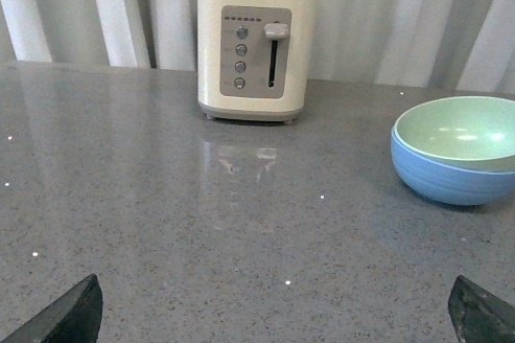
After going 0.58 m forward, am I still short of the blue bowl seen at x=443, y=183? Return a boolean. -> False
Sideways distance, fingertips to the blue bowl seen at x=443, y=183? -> Around 192 mm right.
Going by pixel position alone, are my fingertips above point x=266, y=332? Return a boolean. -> True.
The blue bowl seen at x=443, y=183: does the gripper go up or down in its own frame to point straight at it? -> Move the gripper down.
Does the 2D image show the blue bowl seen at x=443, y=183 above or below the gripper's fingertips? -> In the 2D image, the blue bowl seen at x=443, y=183 is above the gripper's fingertips.
